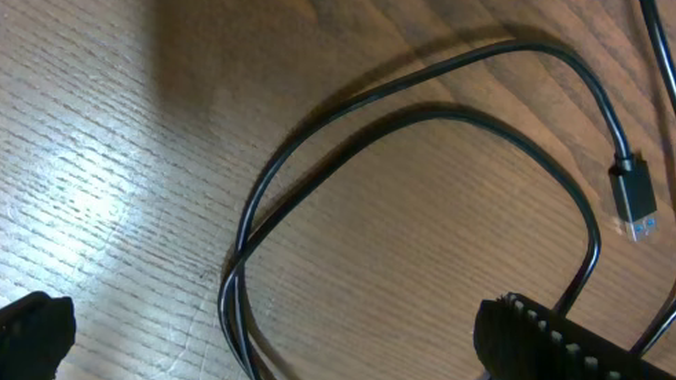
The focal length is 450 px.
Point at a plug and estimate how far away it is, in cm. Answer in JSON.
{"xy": [629, 174], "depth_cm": 20.1}
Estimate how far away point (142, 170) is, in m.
0.173
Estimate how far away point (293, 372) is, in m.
0.211
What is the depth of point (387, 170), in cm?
18.7
